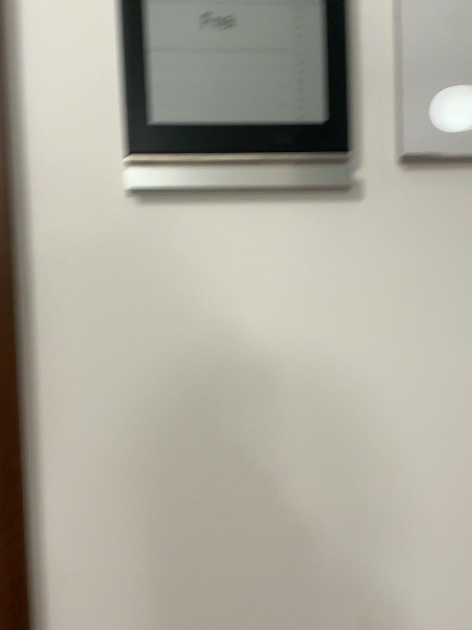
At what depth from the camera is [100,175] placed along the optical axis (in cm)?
60

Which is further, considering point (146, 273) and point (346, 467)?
point (346, 467)

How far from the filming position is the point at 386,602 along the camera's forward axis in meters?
0.66

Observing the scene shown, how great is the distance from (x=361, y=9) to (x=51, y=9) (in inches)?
11.3

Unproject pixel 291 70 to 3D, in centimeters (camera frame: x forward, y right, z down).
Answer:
(60, 5, -22)

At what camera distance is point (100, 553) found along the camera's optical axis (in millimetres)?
619

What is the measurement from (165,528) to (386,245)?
34cm

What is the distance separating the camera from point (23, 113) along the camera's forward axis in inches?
22.8

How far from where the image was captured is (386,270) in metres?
0.64

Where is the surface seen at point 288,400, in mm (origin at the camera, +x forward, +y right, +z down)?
(634, 50, 82)

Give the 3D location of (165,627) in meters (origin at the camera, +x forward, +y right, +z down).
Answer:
(0.63, -0.07, 0.30)

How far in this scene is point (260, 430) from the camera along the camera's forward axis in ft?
2.07

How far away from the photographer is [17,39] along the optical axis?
571 millimetres

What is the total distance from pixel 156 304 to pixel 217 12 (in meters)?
0.27

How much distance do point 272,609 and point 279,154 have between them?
44 centimetres

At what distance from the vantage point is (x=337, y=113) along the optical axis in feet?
2.01

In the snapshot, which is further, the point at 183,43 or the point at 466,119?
the point at 466,119

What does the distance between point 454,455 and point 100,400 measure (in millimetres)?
352

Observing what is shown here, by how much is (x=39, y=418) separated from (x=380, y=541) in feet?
1.16

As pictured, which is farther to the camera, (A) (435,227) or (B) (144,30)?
(A) (435,227)

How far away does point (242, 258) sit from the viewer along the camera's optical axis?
62cm
